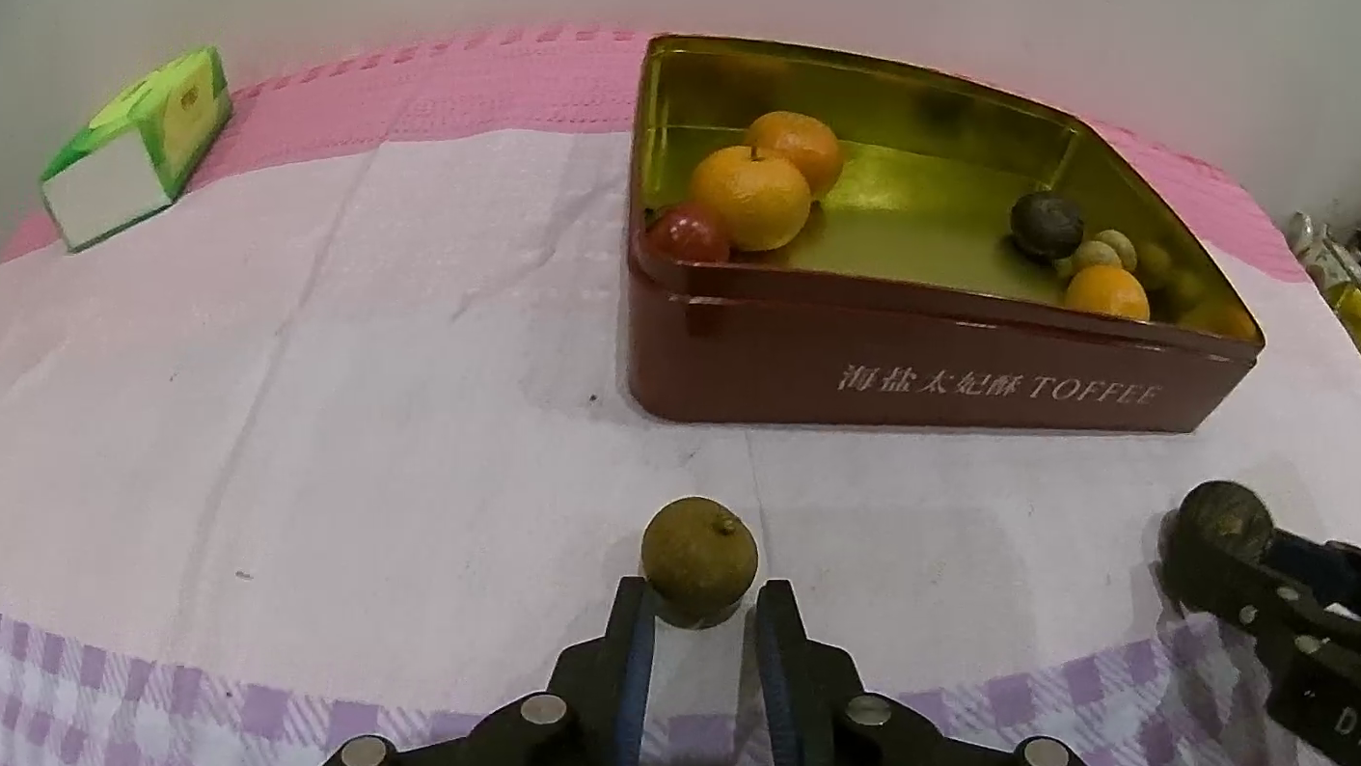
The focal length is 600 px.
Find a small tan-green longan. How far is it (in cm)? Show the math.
Location: (699, 570)
Edges: (640, 563), (758, 563)
Size in pixels = 758 - 640 = 118 px
Actual size ≈ 2.4 cm
Distance from the camera = focal length * actual size / size in pixels = 600 * 2.4 / 118 = 12.2 cm
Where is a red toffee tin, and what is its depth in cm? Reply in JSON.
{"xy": [940, 396], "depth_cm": 15.6}
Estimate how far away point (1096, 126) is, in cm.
36.2
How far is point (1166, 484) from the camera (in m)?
0.166
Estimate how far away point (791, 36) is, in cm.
34.6
